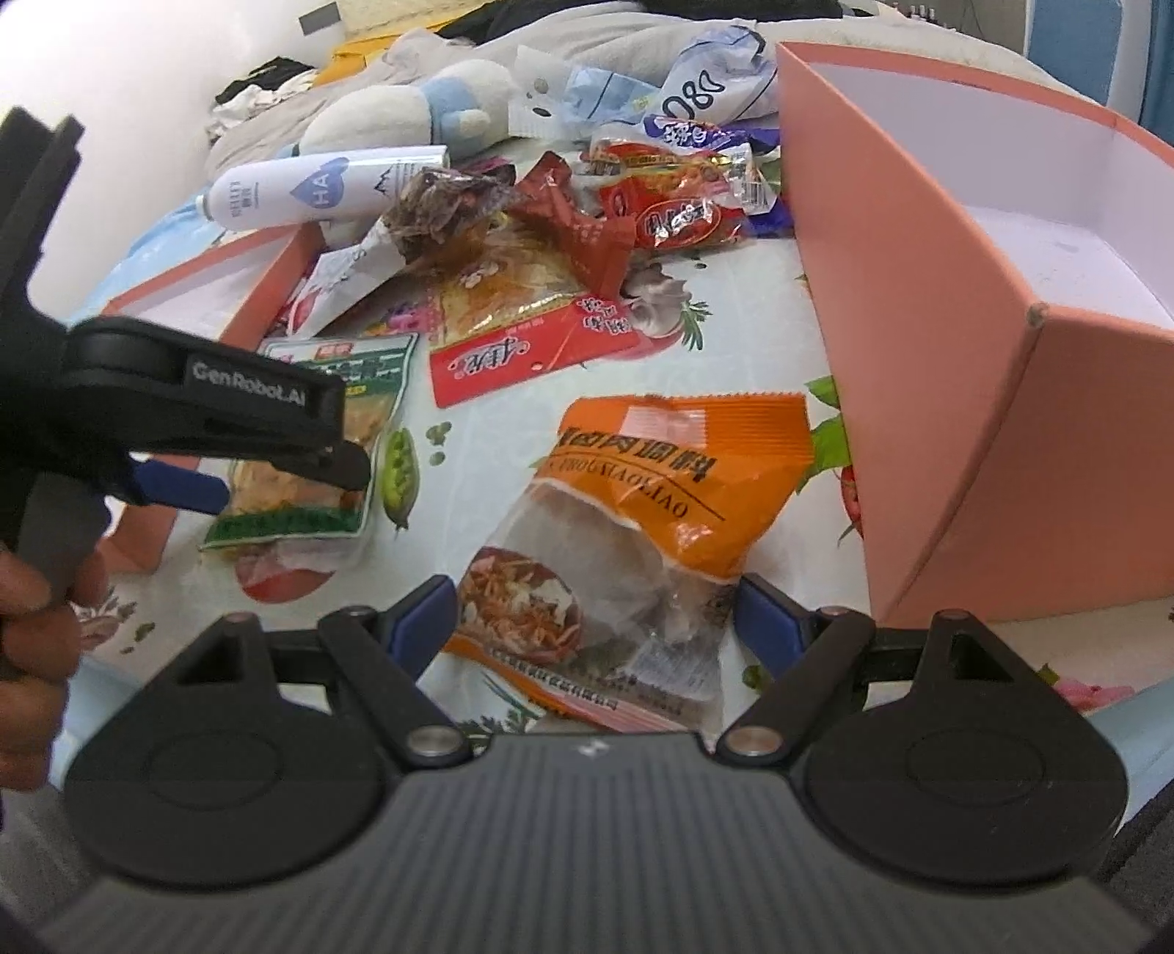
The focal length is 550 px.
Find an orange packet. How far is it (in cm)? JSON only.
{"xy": [596, 597], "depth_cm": 12.9}
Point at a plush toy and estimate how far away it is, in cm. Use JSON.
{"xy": [458, 107], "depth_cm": 41.5}
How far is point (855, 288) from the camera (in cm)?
17.4
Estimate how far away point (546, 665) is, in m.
0.131
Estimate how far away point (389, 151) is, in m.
0.356
